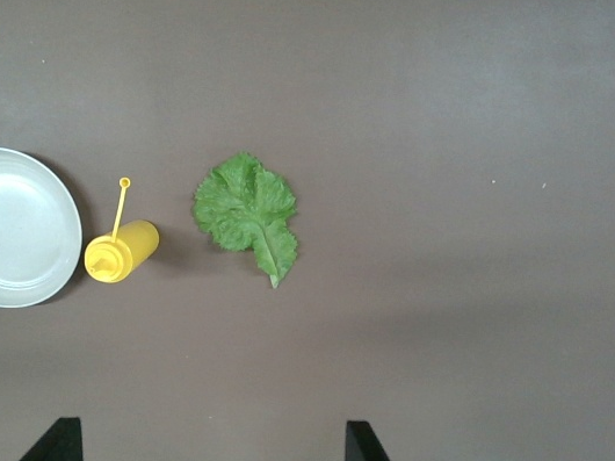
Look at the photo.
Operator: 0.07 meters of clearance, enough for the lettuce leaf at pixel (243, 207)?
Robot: nope
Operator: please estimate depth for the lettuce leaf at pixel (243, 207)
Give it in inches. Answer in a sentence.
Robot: Along the camera's viewing axis, the lettuce leaf at pixel (243, 207) is 21.9 inches out.
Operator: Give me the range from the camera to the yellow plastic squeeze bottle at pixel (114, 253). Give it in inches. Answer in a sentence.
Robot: Seen from the camera, the yellow plastic squeeze bottle at pixel (114, 253) lies at a depth of 16.8 inches.
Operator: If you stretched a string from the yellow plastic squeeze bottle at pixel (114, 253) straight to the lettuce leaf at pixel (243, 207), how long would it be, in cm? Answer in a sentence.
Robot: From the yellow plastic squeeze bottle at pixel (114, 253) to the lettuce leaf at pixel (243, 207) it is 18.7 centimeters.
